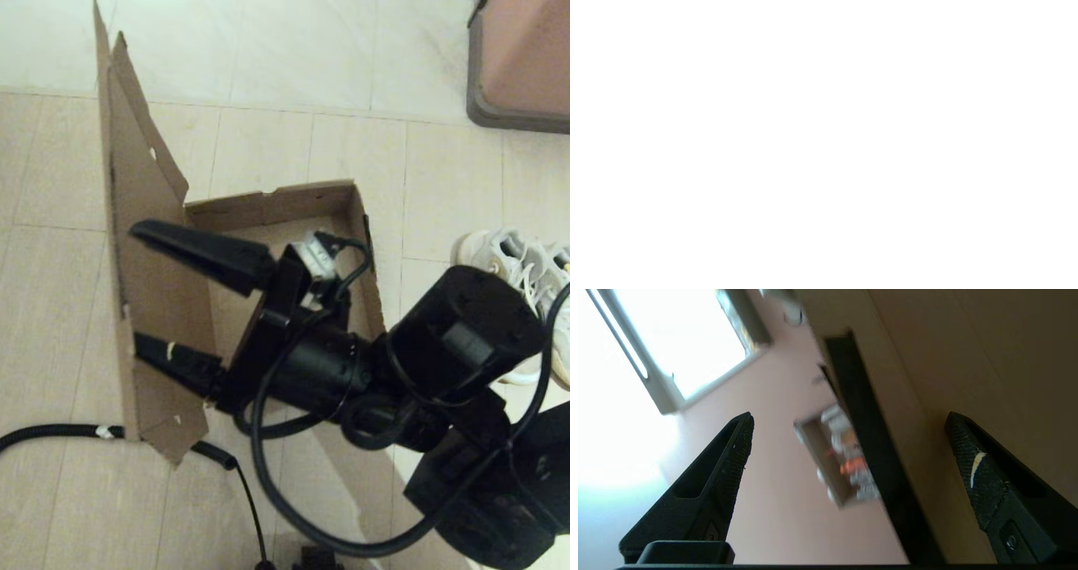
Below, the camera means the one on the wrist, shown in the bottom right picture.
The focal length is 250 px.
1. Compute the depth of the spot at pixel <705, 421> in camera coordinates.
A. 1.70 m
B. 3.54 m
A
